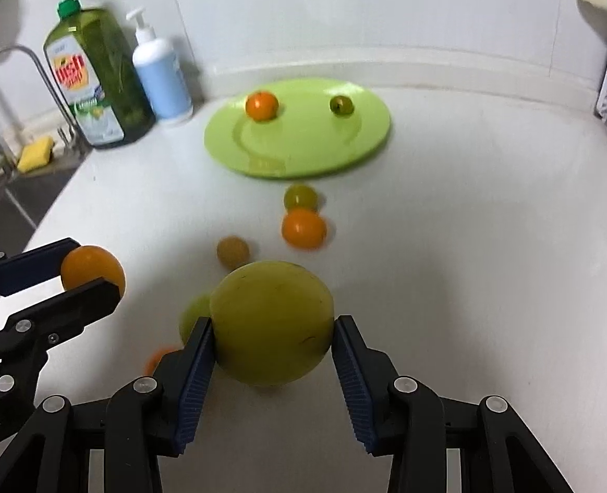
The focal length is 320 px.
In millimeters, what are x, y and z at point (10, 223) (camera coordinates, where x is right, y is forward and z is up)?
(-674, 514, 47)

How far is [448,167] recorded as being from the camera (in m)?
0.31

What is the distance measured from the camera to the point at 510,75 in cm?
37.4

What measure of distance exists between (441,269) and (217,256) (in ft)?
0.61

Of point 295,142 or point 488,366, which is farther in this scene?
point 295,142

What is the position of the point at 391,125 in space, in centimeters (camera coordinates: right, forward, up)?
(10.9, 36.3, 14.5)

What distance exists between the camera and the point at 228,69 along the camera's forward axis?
1.424 feet

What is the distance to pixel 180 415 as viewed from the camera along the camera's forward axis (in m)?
0.07

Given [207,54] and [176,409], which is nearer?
[176,409]

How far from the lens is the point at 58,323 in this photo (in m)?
0.10

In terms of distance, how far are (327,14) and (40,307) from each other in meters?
0.46

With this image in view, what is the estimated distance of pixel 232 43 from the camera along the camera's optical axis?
1.323 ft

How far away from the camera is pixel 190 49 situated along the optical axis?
0.41 metres

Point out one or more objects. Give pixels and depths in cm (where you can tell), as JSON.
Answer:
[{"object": "yellow-green apple", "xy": [271, 322], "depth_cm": 10.6}, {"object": "green apple", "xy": [193, 319]}, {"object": "brown fruit", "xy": [232, 251], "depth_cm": 24.4}]

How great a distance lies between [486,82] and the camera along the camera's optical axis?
393 millimetres

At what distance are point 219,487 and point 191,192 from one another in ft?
0.92

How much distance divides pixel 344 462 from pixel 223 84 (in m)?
0.50

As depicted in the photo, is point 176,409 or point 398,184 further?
point 398,184
